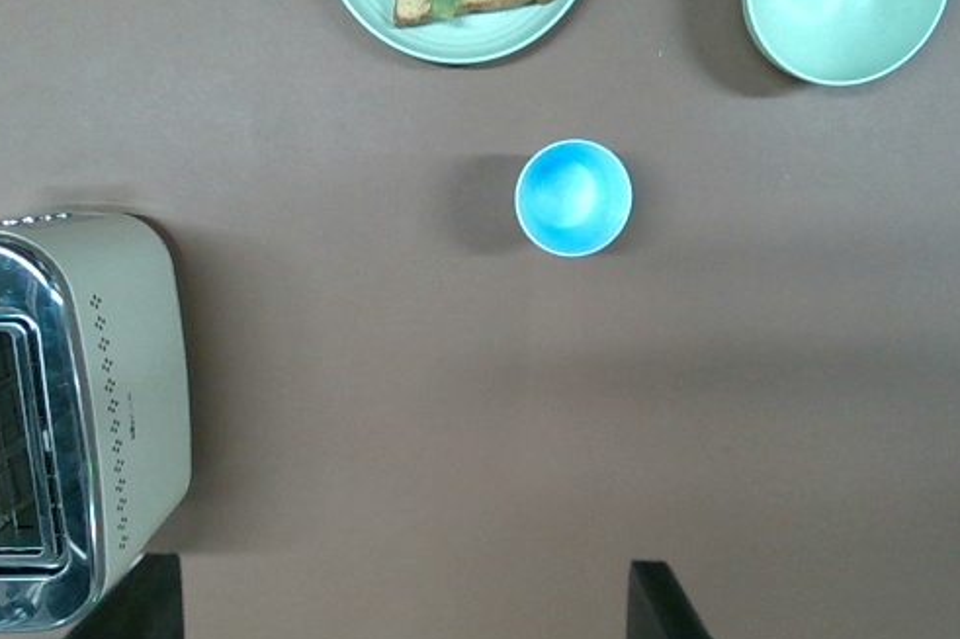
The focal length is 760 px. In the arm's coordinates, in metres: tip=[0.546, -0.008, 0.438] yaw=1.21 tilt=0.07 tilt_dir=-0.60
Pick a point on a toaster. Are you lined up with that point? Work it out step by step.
Toaster: at (42, 317)
Going straight down, the gripper lands at: (451, 305)
Offset right in the image ≈ -0.227 m
Offset up in the image ≈ 0.022 m
Image right, in the arm's axes = (cos(yaw), sin(yaw)) = (cos(1.21), sin(1.21)) = (0.353, 0.936)
Image up, in the arm's axes = (-sin(yaw), cos(yaw)) = (-0.936, 0.353)
Move = offset right * image right + offset up * image up = -0.227 * (0.353, 0.936) + 0.022 * (-0.936, 0.353) = (-0.101, -0.205) m
Target = tip + move = (0.546, -0.008) + (-0.101, -0.205) = (0.445, -0.213) m
Length of the move = sqrt((-0.101)^2 + (-0.205)^2) = 0.229 m
Lined up (within 0.02 m)? 0.229 >= 0.02, so no
